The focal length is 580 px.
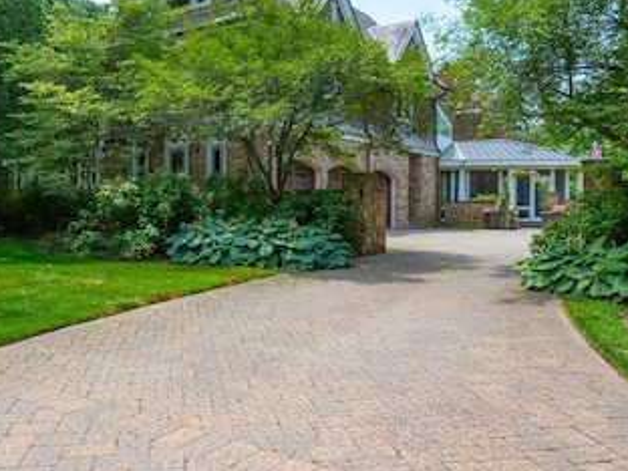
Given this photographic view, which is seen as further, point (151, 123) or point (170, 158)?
point (170, 158)

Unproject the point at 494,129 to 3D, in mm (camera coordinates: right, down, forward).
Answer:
(3197, -1967, 10778)

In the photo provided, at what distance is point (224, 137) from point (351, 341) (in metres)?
6.65

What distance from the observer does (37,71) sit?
13.1 meters

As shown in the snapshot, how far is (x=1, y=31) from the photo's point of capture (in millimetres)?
14623

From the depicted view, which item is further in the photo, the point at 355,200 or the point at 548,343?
the point at 355,200

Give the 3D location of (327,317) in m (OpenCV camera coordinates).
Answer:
(0.11, 0.92, 7.05)

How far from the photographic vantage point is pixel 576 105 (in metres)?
9.22

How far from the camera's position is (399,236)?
743 inches

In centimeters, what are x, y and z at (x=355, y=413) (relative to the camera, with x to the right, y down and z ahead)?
(25, 116, 411)

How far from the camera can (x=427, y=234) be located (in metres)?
20.1

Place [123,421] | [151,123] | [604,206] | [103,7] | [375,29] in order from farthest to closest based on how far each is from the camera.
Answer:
[375,29], [103,7], [151,123], [604,206], [123,421]

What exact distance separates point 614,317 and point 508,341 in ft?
5.66

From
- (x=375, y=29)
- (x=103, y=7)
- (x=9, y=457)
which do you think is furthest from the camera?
(x=375, y=29)

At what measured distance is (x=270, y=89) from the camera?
34.8 ft

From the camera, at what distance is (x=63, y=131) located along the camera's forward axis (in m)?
13.5

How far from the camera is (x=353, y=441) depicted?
3662 mm

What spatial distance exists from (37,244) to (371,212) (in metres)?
8.16

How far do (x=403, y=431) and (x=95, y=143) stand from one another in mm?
11976

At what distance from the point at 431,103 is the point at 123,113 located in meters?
15.4

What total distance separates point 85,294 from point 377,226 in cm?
714

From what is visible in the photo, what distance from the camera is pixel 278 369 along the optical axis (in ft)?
16.5
